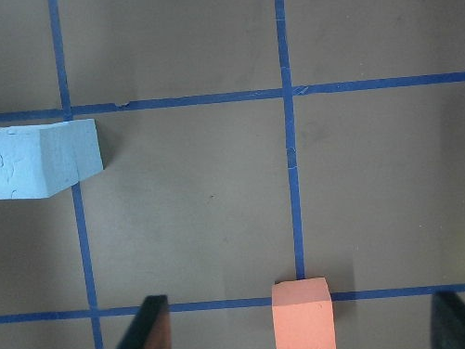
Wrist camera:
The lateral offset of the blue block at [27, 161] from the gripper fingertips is 21.4 centimeters to the left.
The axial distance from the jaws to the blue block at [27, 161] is 20.8 centimeters.
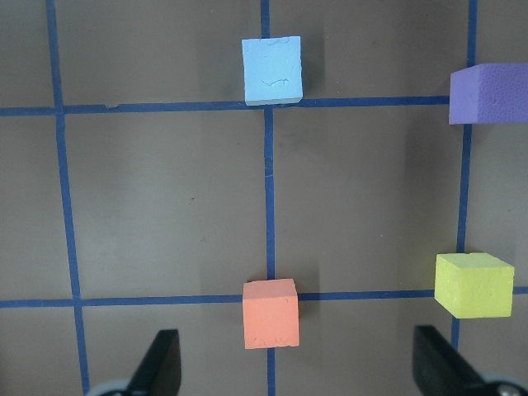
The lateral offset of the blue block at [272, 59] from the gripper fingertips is 0.6 centimeters to the left.
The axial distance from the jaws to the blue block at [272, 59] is 24.4 centimeters.
